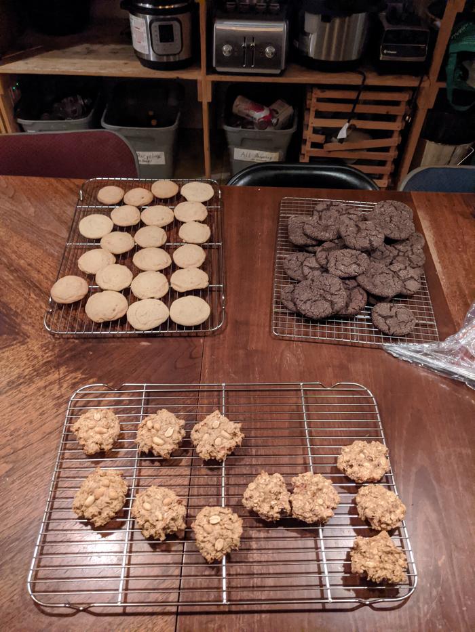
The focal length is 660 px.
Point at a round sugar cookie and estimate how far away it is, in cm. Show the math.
Location: (106, 306)
Endpoints: (85, 309), (127, 303)
Span in the image = sqrt((127 - 85)^2 + (309 - 303)^2) = 42 px
Physical span: about 6.3 cm
Depth = focal length * physical span / span in the image = 660 * 6.3 / 42 = 99.0 cm
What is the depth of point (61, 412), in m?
0.869
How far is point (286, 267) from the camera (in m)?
1.040
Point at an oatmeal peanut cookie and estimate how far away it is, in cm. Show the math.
Location: (217, 532)
Endpoints: (212, 561), (221, 507)
Span in the image = sqrt((221 - 212)^2 + (561 - 507)^2) = 55 px
Physical span: about 6.3 cm
Depth = focal length * physical span / span in the image = 660 * 6.3 / 55 = 75.6 cm
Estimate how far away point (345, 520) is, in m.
0.792
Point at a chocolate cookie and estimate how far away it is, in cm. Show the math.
Location: (319, 296)
Endpoints: (294, 301), (345, 290)
Span in the image = sqrt((345 - 294)^2 + (301 - 290)^2) = 52 px
Physical span: about 7.8 cm
Depth = focal length * physical span / span in the image = 660 * 7.8 / 52 = 99.0 cm
